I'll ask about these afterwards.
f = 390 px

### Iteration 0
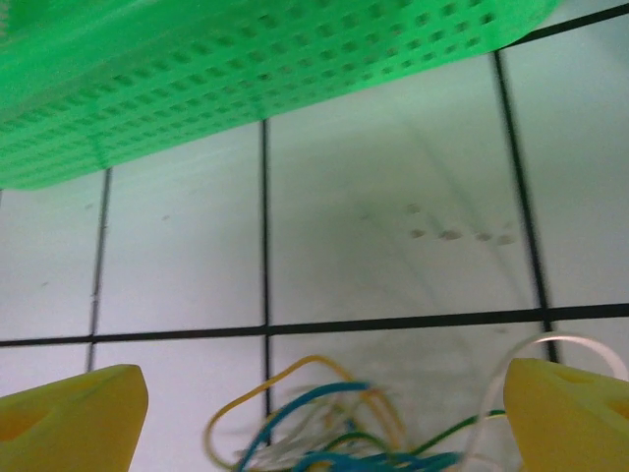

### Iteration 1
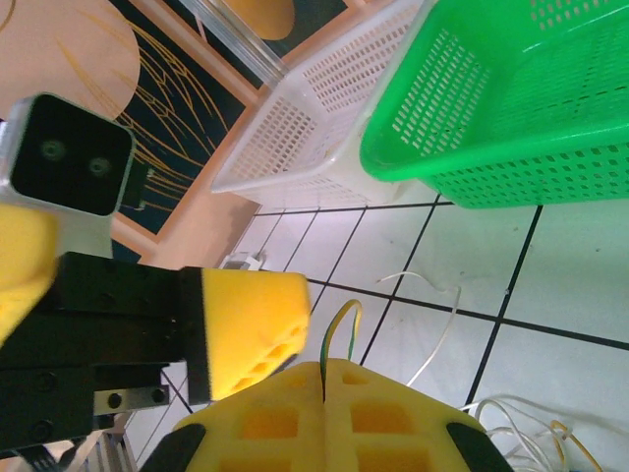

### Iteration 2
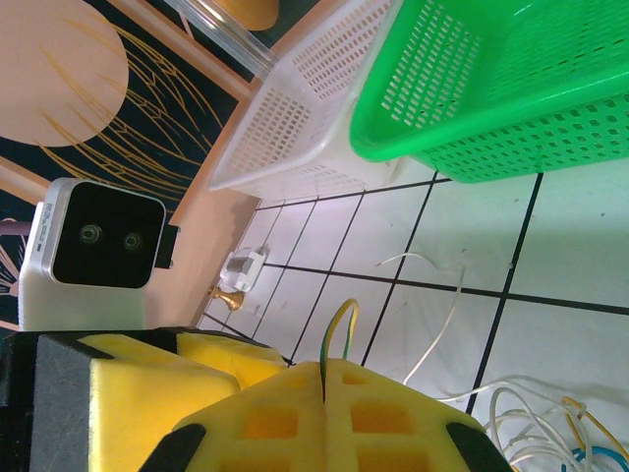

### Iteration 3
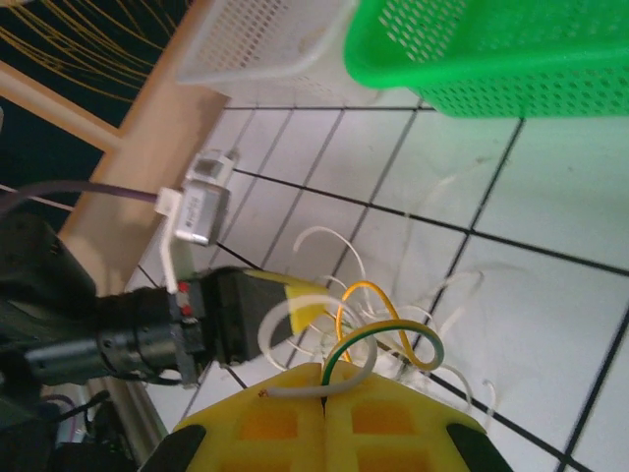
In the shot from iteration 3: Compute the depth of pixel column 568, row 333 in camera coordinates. 0.210 m.
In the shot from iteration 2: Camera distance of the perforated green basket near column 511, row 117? 0.184 m.
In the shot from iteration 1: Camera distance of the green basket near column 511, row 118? 0.348 m.
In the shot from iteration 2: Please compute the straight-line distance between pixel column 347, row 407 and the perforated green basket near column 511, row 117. 0.169 m.
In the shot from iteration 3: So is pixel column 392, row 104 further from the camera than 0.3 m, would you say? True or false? True.
